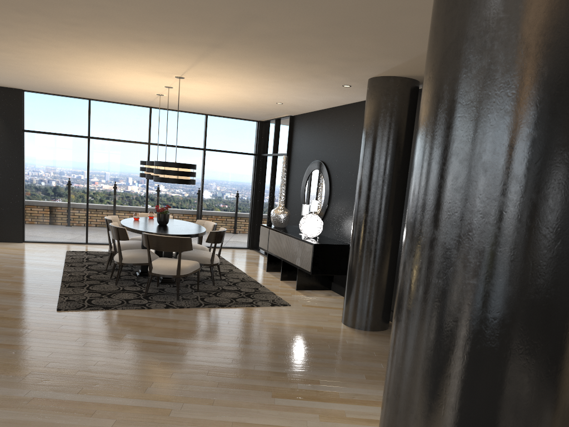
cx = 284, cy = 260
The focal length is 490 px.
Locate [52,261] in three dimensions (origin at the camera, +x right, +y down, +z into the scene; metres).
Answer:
(-3.66, 0.01, 7.74)

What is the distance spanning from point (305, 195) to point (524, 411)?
711 centimetres

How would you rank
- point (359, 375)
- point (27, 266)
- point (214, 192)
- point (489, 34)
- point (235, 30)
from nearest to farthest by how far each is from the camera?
point (489, 34), point (235, 30), point (359, 375), point (27, 266), point (214, 192)

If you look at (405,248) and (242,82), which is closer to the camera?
(405,248)

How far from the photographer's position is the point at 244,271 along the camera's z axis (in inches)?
325

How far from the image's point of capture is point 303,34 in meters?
3.89

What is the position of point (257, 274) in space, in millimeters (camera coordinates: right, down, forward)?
(-446, 229, 8118)

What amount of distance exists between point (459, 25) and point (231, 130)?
364 inches

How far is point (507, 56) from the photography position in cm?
125

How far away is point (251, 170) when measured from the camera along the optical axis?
10.5 meters

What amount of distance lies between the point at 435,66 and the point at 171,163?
507 cm

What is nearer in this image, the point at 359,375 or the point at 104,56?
the point at 359,375

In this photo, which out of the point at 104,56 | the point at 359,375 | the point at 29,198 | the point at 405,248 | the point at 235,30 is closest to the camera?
the point at 405,248

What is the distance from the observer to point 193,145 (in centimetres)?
996

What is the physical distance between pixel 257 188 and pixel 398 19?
23.9ft

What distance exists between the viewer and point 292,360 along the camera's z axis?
4.43 metres

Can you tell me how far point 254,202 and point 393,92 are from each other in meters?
5.75

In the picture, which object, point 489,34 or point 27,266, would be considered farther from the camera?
point 27,266

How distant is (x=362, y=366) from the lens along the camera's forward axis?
14.5 feet

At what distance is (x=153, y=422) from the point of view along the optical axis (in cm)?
313

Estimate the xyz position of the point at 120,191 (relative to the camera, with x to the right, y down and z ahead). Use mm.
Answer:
(-3213, -1354, 9630)

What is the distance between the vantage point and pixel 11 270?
22.6ft

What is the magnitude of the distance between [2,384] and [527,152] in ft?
11.9
